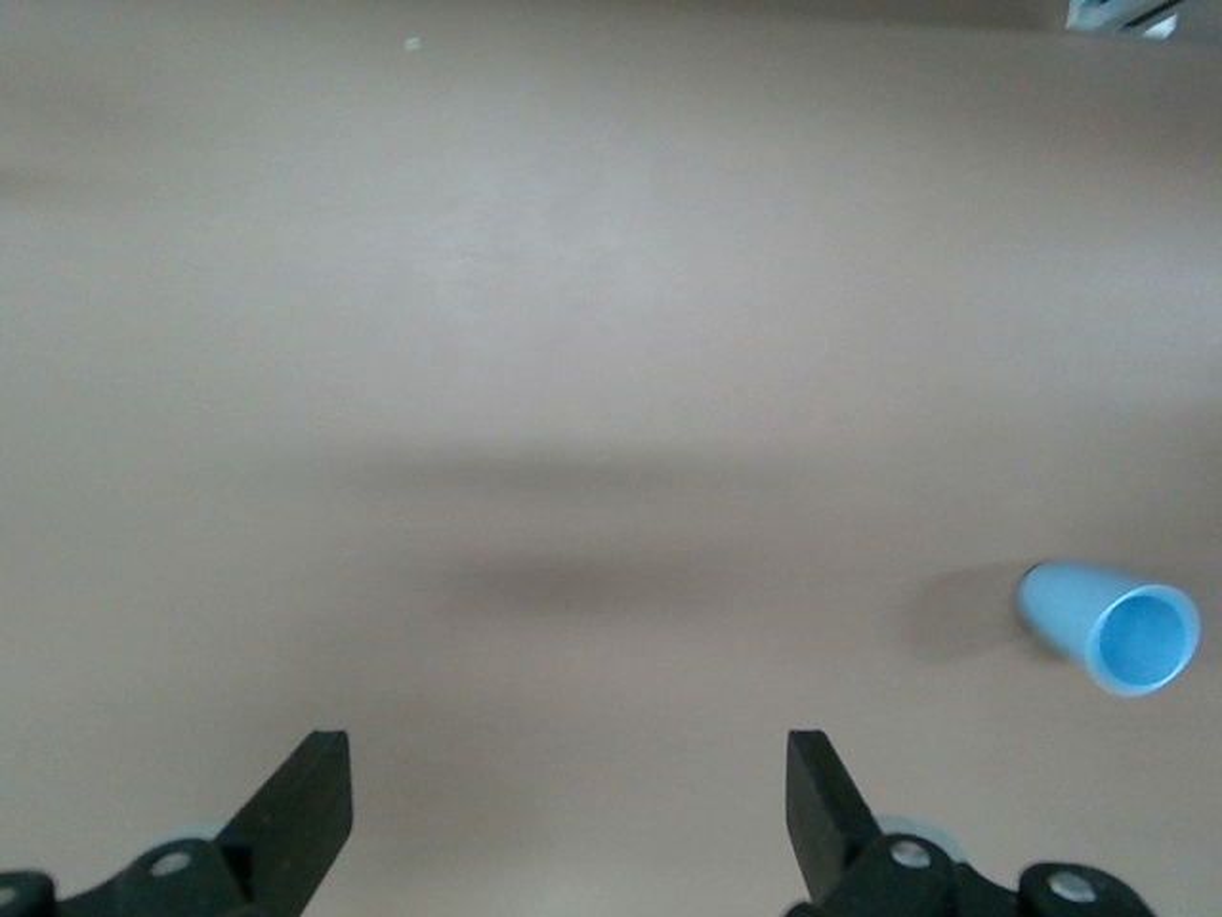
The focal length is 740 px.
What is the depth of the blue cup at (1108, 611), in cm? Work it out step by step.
True span: about 8.2 cm
Endpoints: (1090, 674), (1121, 571)
Span in pixels = sqrt((1121 - 1090)^2 + (674 - 571)^2) = 108 px
Depth = focal length * true span / span in pixels = 740 * 8.2 / 108 = 56.2 cm
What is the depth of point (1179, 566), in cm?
63.1
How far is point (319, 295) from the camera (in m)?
0.524
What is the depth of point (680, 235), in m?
0.539
